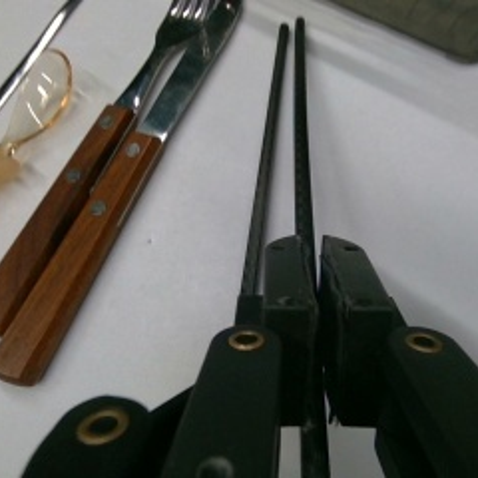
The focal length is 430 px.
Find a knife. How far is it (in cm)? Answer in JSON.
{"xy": [24, 353], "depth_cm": 13.4}
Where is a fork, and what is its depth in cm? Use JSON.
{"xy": [6, 287], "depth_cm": 14.4}
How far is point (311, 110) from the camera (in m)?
0.18
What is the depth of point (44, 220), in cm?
15.5
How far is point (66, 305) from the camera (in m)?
0.14
